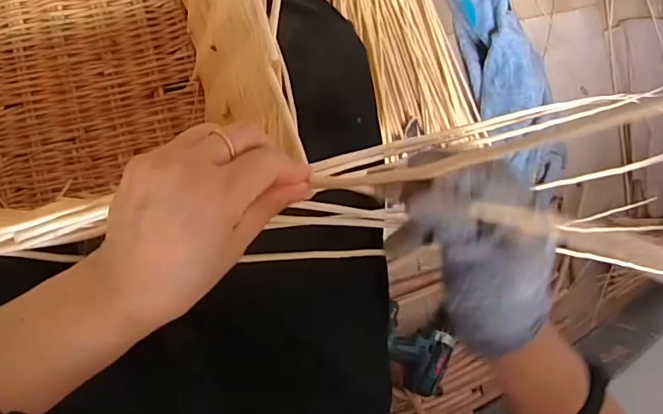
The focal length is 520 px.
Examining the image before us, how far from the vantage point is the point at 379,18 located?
0.789 meters

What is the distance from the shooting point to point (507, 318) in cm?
25.8

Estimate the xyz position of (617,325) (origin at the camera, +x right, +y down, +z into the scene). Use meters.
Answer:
(0.668, 0.284, 1.040)

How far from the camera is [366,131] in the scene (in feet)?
1.223

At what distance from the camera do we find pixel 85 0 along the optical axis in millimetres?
509

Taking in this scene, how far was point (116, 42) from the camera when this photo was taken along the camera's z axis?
524mm

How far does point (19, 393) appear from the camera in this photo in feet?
0.676

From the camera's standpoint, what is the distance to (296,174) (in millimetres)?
279

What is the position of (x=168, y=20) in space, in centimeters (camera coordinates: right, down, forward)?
(-18.3, -21.4, 54.5)

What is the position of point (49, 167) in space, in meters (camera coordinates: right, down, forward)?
(-0.309, -0.039, 0.511)

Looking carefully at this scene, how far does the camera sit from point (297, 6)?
373mm

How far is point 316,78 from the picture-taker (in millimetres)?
369
